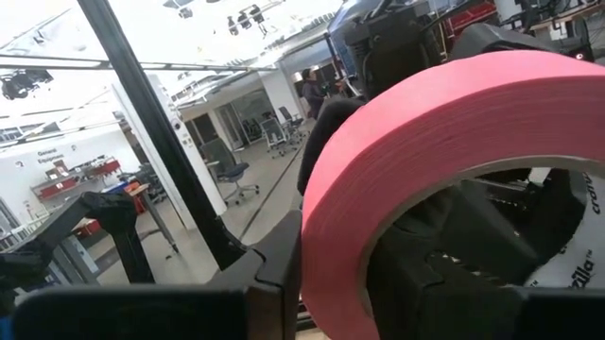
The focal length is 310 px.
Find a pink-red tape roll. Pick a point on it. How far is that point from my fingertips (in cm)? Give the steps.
Where the fingertips would meet: pixel (333, 223), depth ≈ 10.9 cm
Pink-red tape roll: pixel (501, 105), depth ≈ 6.2 cm
Ahead = object depth - fingertip depth = 6.2 - 10.9 = -4.7 cm
Right of the fingertips ≈ 3.0 cm
Down from the fingertips ≈ -3.2 cm
Total distance = √(ahead² + right² + down²) = √((-4.7)² + 3.0² + (-3.2)²) = 6.4 cm
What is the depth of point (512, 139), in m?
0.07
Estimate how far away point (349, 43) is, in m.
0.23
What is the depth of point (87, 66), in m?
3.75
